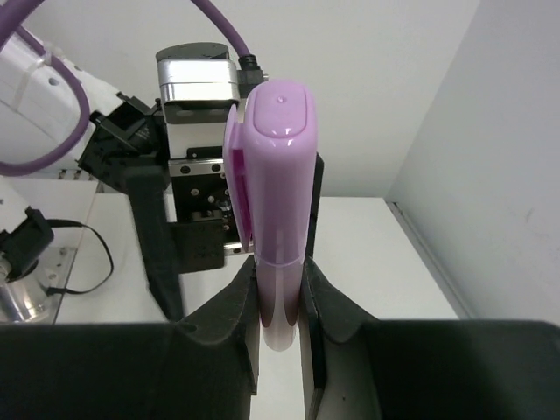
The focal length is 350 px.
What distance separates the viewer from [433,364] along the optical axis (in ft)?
0.10

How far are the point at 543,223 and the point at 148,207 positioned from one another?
656 millimetres

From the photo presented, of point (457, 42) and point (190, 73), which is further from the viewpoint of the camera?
point (457, 42)

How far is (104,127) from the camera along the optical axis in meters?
0.27

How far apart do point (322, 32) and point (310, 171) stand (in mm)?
739

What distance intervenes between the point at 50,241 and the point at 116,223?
0.636 ft

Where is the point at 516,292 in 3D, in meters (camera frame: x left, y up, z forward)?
(-0.428, -0.148, 0.627)

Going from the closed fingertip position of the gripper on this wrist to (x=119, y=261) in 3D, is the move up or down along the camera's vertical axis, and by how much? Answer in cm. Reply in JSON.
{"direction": "down", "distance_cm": 6.3}

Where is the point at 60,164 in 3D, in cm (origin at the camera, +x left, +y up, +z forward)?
(51.1, 10.9, 77.9)

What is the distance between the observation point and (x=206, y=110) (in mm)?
193

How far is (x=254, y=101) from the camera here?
74 mm

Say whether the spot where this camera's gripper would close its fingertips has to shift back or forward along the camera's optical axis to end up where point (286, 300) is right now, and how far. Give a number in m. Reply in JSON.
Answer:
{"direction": "back", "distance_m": 0.032}

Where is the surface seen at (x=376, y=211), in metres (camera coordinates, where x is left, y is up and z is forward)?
(-0.233, 0.003, 0.867)

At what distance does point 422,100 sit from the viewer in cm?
86.4

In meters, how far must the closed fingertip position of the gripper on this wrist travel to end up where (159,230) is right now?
0.09

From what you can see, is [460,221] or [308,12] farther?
[460,221]

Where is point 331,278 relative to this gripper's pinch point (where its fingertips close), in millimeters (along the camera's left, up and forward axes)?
(-93, -105, 517)

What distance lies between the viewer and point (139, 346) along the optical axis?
33 mm

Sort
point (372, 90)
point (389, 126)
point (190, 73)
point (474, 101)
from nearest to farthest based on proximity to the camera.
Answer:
point (190, 73) < point (474, 101) < point (372, 90) < point (389, 126)

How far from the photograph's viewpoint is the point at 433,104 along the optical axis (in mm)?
868

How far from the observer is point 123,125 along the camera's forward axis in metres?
0.28

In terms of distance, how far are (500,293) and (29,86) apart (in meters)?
0.78

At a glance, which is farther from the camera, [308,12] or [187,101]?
[308,12]

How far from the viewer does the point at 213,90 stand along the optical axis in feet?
0.61

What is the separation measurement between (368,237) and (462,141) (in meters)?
0.30

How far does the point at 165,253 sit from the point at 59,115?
0.17 meters

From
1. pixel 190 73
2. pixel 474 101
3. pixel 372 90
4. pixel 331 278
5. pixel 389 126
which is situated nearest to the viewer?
pixel 190 73
